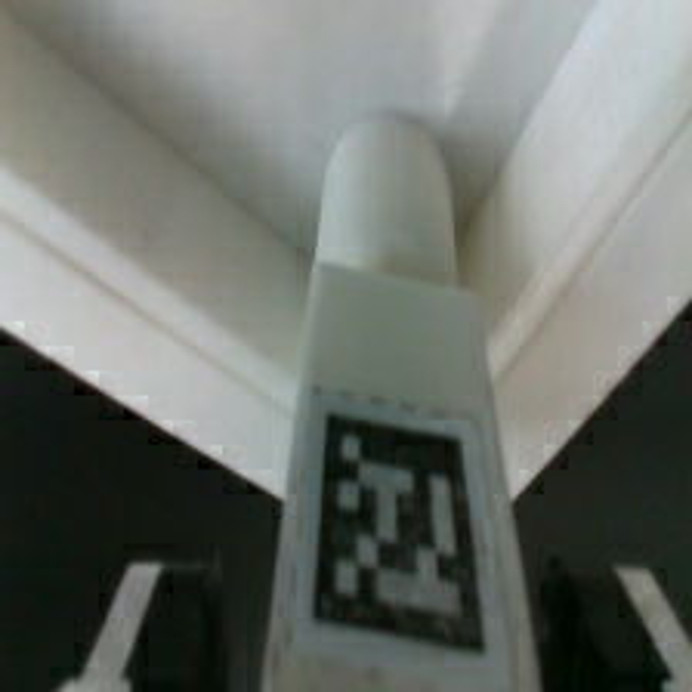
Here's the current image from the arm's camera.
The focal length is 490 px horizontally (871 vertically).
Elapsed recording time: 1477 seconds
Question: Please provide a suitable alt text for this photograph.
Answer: A close view from a gripper camera shows a pale post bearing a printed marker in front of a white, raised-edged corner.

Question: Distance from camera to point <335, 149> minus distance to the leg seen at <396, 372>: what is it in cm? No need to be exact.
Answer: About 4 cm.

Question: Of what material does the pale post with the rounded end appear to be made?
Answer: Apparently white plastic

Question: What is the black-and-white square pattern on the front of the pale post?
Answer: It is a printed fiducial marker, similar in appearance to a small barcode tag.

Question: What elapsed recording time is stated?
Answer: 1477 seconds

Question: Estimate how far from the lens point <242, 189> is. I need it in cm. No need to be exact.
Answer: Maybe 13 cm.

